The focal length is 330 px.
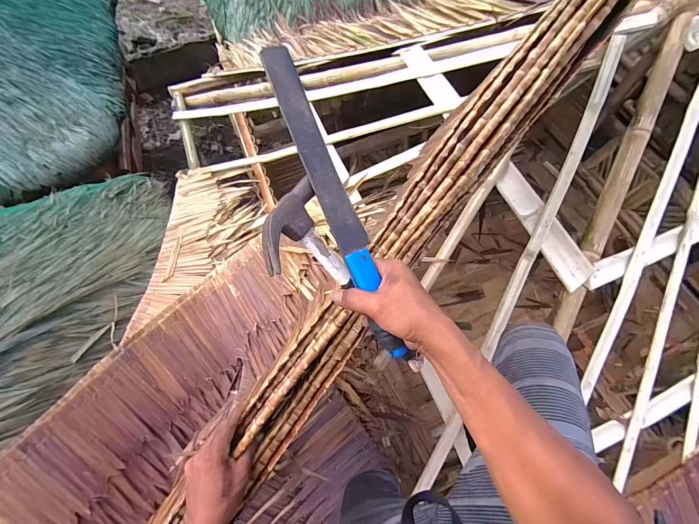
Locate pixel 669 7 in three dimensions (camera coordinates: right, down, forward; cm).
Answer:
(88.5, -70.5, 92.2)

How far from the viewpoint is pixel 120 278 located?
148.0cm

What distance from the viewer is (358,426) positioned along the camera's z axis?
43.04 inches

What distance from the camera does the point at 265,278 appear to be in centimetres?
124.4

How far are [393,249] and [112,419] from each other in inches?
49.85

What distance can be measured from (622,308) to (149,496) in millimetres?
1573

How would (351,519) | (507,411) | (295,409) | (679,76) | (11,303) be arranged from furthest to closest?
(11,303)
(679,76)
(351,519)
(295,409)
(507,411)

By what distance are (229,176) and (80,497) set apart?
1405mm

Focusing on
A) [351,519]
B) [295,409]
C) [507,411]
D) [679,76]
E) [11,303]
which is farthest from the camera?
[11,303]

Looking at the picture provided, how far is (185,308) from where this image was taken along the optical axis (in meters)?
1.316

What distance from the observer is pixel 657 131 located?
103.2cm

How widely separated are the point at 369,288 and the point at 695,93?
3.894 feet

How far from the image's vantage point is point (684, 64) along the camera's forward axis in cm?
93.4

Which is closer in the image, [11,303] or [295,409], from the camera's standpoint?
[295,409]

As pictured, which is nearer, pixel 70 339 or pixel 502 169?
pixel 502 169

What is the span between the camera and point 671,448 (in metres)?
1.229

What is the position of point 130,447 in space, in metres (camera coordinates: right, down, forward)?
(-0.757, 0.642, 1.153)

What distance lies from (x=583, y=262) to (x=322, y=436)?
3.070 ft

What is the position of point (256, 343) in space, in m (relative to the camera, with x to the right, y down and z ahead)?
(-0.340, 0.299, 1.223)

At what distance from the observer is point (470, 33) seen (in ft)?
4.246

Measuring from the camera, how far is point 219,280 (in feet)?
4.338

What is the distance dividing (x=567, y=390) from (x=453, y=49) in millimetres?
1240

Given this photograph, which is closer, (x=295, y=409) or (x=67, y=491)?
(x=295, y=409)
